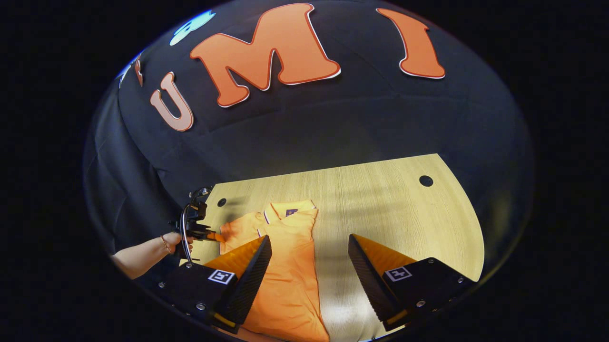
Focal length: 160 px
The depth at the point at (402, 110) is 33.0 centimetres.
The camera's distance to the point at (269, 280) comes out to 29.2 centimetres.
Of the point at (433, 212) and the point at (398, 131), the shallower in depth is the point at (433, 212).
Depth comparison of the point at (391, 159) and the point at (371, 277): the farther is the point at (391, 159).
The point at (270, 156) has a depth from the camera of 56.1 centimetres.
